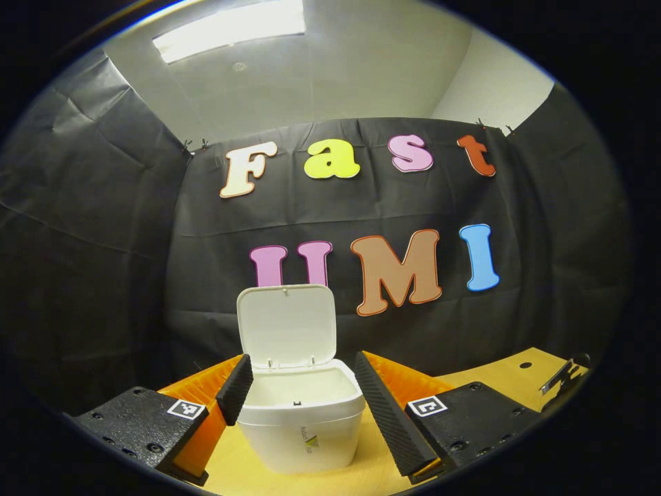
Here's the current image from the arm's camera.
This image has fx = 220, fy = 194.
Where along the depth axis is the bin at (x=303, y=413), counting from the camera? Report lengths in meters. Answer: 0.215 m
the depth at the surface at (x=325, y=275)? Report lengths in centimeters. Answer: 74.0 cm
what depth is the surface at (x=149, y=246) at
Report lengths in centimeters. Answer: 60.1 cm
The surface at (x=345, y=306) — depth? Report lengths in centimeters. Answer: 72.7 cm
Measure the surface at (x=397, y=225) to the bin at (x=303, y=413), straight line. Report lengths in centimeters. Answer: 68.5 cm
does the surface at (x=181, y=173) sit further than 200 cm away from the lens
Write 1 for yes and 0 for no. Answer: 0
